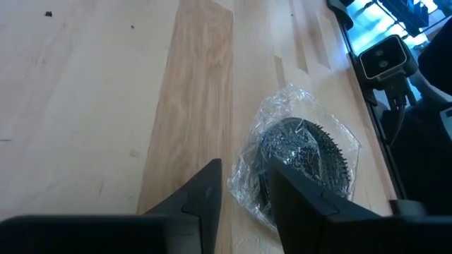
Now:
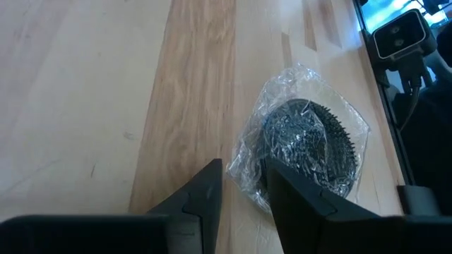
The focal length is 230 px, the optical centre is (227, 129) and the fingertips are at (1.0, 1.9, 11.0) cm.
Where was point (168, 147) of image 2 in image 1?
[171, 164]
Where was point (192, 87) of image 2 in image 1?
[193, 107]
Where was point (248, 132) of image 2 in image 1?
[247, 149]
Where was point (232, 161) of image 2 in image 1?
[232, 177]
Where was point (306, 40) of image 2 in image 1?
[297, 63]
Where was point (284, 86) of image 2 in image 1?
[279, 105]
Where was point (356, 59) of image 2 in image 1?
[344, 79]
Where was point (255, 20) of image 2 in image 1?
[250, 46]
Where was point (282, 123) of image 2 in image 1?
[278, 140]
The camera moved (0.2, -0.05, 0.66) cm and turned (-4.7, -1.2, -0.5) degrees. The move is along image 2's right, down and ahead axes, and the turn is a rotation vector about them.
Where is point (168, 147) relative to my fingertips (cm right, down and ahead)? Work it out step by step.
In image 1: (171, 164)
Lens distortion: small
With the camera's turn undone = (171, 164) rotated by (4.7, 1.2, 0.5) degrees = (176, 144)
Parallax in x = 176 - 168 = 8 px, too small to triangulate
Depth by eye ~ 9.2 cm
Right of the camera = (x - centre x) * depth / focal length = (168 - 227) * 9.2 / 230 = -2.4 cm
Down from the camera = (y - centre y) * depth / focal length = (147 - 129) * 9.2 / 230 = 0.7 cm
From the fingertips = (right, down, depth) - fingertips = (-2.4, 0.7, 9.2) - (1.0, 1.9, 11.0) = (-3.4, -1.2, -1.8) cm
Between the fingers? maybe
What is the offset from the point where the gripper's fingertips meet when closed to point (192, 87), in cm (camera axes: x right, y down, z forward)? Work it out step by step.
In image 1: (193, 107)
Lens distortion: small
With the camera's turn undone = (193, 107) rotated by (4.7, 1.2, 0.5) degrees = (198, 88)
Parallax in x = 198 - 192 = 6 px, too small to triangulate
Depth by eye ~ 10.7 cm
Right of the camera = (x - centre x) * depth / focal length = (192 - 227) * 10.7 / 230 = -1.6 cm
Down from the camera = (y - centre y) * depth / focal length = (87 - 129) * 10.7 / 230 = -2.0 cm
From the fingertips = (right, down, depth) - fingertips = (-1.6, -2.0, 10.7) - (1.0, 1.9, 11.0) = (-2.6, -3.9, -0.3) cm
Between the fingers? no
